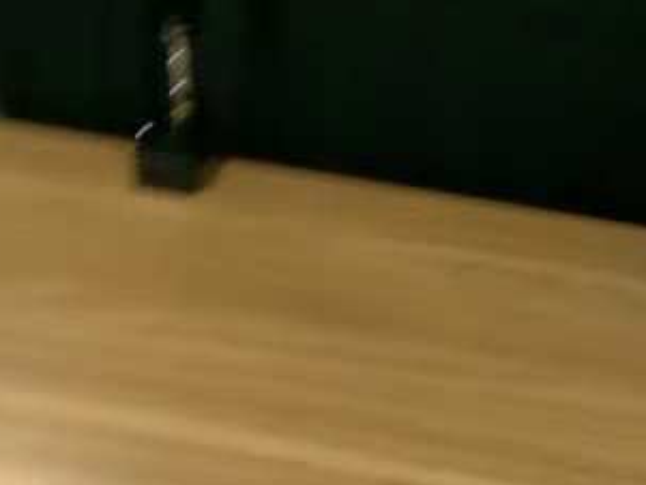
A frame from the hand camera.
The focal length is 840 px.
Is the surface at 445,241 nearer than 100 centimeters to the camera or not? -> yes
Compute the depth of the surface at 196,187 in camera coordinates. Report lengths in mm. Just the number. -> 631
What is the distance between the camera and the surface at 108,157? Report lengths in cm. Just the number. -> 65.2
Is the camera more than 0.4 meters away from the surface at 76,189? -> yes
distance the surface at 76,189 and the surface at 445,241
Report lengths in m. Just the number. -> 0.277
